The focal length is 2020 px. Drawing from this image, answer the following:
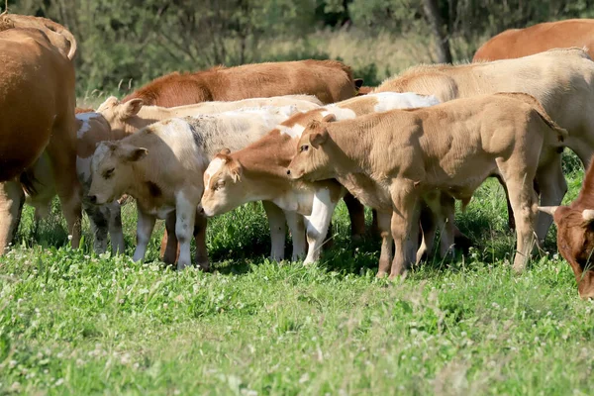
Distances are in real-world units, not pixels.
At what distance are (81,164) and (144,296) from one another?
200 inches

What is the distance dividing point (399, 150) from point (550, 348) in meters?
5.25

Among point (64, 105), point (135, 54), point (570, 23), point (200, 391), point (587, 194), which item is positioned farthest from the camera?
point (135, 54)

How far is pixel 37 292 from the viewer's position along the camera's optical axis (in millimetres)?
15477

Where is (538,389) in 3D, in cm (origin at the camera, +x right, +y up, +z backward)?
(123, -98, -1030)

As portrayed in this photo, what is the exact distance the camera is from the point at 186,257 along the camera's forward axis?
18.7 meters

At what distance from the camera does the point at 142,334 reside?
13.7 m

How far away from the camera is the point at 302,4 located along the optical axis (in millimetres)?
53656

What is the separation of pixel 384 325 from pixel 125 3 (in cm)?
3666

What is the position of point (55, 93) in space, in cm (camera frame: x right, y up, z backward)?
(-226, 98, -1891)

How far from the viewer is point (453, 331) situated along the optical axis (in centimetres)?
1274

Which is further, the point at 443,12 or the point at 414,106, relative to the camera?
the point at 443,12

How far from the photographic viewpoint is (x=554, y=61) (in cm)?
2052

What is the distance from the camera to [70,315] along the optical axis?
14211 mm

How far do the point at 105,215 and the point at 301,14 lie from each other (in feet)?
113

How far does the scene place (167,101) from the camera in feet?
75.9

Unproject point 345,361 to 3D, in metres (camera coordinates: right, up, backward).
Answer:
(0.26, -0.89, -10.97)

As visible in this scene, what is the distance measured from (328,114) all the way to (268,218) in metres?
1.93

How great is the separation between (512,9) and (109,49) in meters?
10.6

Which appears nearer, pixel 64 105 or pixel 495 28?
pixel 64 105

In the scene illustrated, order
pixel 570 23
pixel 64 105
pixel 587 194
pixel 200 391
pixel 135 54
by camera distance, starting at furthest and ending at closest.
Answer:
pixel 135 54
pixel 570 23
pixel 64 105
pixel 587 194
pixel 200 391

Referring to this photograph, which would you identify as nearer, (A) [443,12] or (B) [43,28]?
(B) [43,28]

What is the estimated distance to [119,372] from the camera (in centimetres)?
1124
